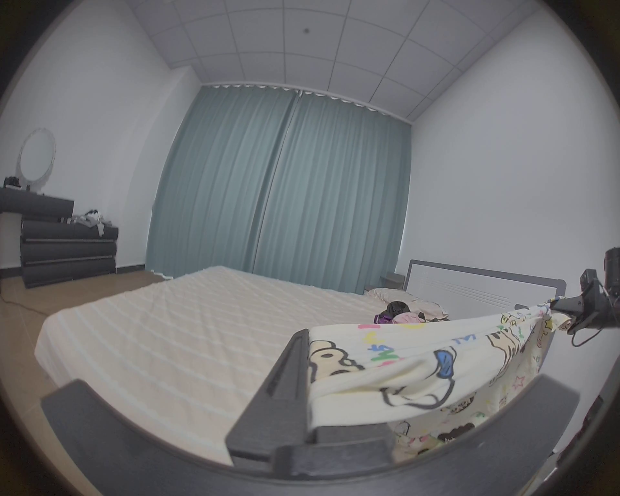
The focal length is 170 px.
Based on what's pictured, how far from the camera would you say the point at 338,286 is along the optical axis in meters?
1.903

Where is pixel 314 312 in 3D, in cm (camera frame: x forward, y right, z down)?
(92.9, 3.3, 37.0)

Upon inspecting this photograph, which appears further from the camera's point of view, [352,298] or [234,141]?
[234,141]

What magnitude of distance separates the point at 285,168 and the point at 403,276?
6.107 ft

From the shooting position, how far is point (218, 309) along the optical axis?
677 mm

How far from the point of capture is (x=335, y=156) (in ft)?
6.154

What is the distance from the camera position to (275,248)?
1.838 m

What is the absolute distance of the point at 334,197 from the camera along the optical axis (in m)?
1.883

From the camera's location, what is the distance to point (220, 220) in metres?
1.769

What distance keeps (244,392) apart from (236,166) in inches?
82.31

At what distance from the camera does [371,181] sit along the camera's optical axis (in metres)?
1.919

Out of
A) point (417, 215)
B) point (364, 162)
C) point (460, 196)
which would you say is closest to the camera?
point (460, 196)

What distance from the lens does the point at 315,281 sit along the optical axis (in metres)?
1.881

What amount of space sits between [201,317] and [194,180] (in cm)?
188.3

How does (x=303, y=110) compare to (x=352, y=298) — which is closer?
(x=352, y=298)

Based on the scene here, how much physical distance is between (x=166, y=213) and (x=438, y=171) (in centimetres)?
321.3

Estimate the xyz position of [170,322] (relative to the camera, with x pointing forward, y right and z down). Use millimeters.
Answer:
(452, -488, 262)

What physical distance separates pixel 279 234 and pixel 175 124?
2193 millimetres

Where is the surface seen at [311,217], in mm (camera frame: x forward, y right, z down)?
(1865, 31, -338)

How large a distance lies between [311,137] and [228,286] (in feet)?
6.242

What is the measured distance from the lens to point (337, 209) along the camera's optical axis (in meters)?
1.888

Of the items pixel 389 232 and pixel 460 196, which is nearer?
pixel 460 196

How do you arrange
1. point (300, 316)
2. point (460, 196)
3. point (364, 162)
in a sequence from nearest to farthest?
point (300, 316) < point (460, 196) < point (364, 162)
